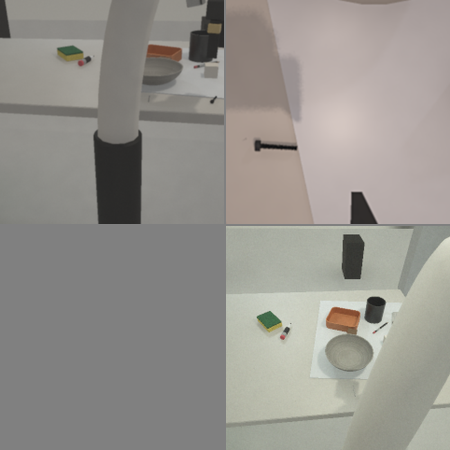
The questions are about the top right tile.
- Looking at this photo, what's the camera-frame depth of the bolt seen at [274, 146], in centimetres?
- About 20.3 cm
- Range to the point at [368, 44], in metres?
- About 0.205 m
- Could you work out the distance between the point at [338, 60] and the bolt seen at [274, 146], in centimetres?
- About 8.4 cm
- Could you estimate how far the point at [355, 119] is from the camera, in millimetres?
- About 213 mm
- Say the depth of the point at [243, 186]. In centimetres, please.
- About 21.2 cm
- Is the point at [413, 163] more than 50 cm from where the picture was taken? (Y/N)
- N
